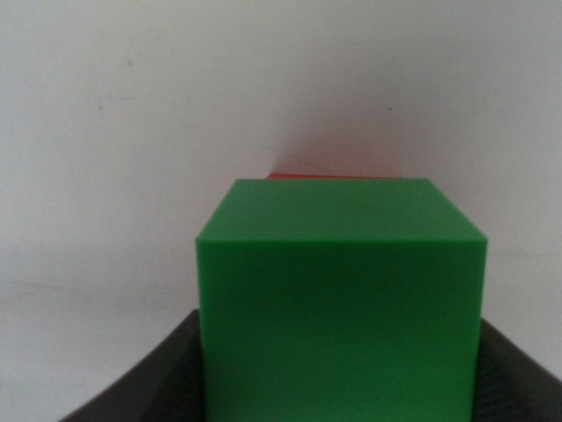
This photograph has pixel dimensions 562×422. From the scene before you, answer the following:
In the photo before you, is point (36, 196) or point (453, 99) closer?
point (453, 99)

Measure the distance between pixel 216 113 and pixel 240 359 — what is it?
11.0 cm

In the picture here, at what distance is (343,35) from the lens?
0.596 feet

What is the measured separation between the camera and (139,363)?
0.093 metres

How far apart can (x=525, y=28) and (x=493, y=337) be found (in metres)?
0.120

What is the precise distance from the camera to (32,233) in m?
0.206

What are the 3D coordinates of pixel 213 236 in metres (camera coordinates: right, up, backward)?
(-0.013, -0.005, -0.103)

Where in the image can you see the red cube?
[334, 176]

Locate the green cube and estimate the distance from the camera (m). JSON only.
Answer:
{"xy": [340, 306], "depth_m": 0.099}

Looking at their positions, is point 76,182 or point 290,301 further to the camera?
point 76,182

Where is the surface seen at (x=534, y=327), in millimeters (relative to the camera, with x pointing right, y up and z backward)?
(95, -44, -195)

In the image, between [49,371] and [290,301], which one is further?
[49,371]

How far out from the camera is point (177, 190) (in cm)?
19.8

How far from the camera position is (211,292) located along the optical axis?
0.101 metres

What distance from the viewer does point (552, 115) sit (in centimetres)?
18.0

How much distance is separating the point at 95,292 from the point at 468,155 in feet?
0.490

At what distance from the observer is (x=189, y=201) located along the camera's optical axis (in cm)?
19.8

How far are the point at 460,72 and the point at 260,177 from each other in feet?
0.260

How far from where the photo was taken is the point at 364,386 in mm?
102
